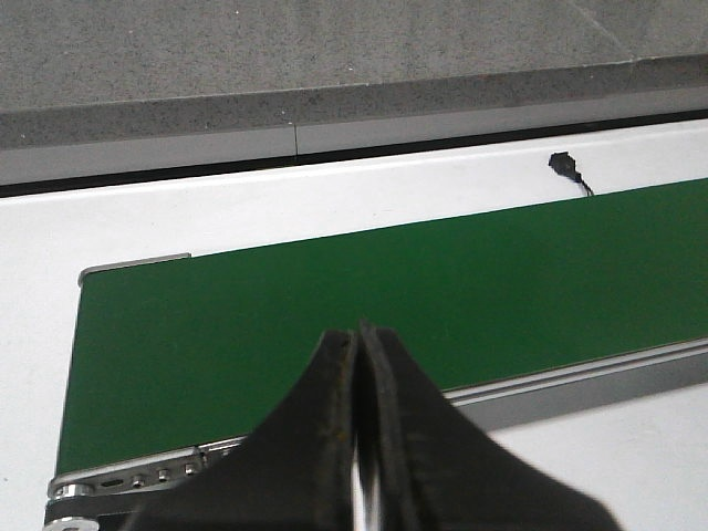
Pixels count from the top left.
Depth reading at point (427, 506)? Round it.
Point (427, 506) sits about 2 inches away.
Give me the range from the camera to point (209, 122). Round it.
Looks like 21 inches.
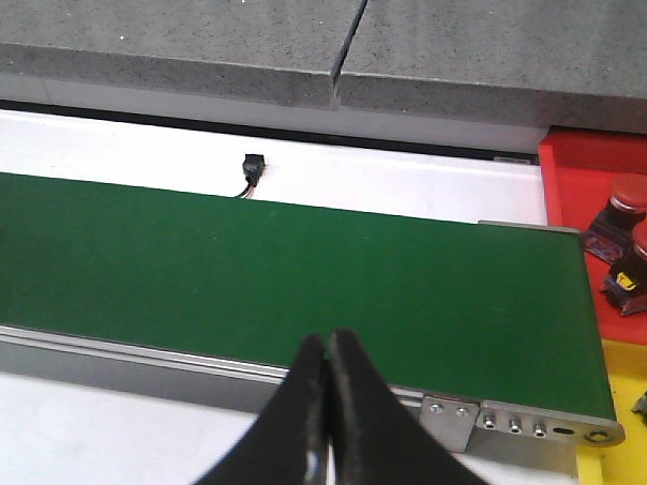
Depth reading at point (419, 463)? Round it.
Point (419, 463) sits about 3 inches away.
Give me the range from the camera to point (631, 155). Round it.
Looks like 21 inches.
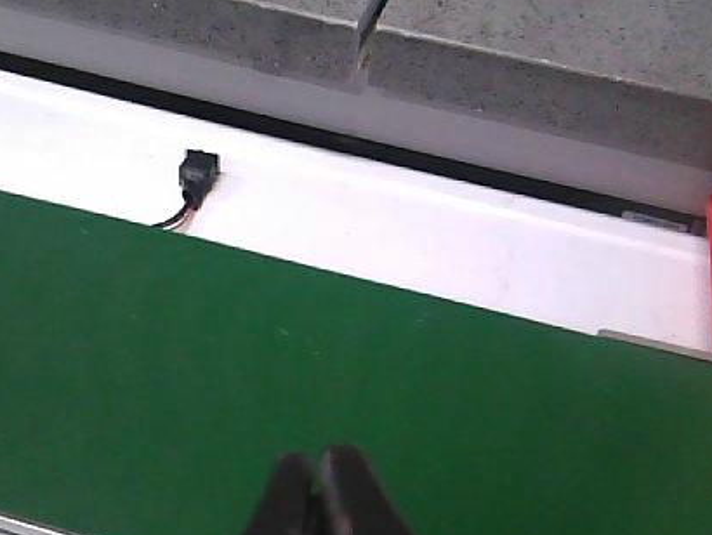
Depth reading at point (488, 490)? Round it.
Point (488, 490) sits about 12 inches away.
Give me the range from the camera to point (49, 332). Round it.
Looks like 13 inches.
